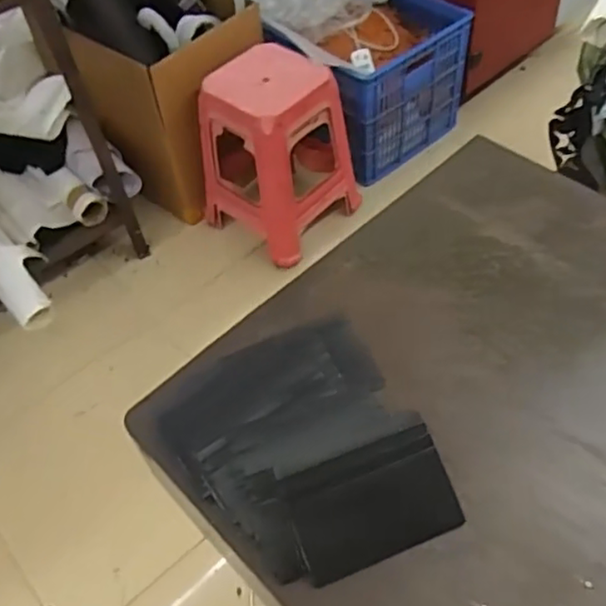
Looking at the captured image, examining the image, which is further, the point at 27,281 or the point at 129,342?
the point at 129,342

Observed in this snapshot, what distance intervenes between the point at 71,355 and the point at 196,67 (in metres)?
0.886

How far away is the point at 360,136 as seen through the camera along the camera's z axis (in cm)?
185.3

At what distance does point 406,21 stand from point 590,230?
1.660 meters

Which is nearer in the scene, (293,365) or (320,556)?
(320,556)

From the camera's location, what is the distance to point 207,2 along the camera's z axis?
1757 millimetres

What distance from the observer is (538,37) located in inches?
87.12

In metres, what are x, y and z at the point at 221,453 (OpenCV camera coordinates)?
(-0.054, 0.099, 0.421)

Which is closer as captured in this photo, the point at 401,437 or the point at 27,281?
the point at 401,437

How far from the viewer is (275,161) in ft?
5.396

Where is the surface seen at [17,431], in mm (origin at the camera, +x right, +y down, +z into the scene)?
(-748, 336, 1680)

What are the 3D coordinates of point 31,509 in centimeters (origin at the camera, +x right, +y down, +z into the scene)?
(-63.5, 48.1, 150.0)

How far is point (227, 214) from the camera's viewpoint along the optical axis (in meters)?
1.947

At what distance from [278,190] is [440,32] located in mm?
658

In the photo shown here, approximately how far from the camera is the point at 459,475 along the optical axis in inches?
16.28

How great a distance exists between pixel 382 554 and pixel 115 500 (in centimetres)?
121.4

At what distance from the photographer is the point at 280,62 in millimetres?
1700

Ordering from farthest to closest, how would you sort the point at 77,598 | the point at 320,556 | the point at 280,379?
1. the point at 77,598
2. the point at 280,379
3. the point at 320,556

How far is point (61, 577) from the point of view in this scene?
1.395 m

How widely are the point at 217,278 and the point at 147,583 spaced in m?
1.002

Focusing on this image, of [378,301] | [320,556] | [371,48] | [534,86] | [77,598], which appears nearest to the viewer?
[320,556]

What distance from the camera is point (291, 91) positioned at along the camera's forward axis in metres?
1.593

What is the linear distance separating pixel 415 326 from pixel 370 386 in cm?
6.6
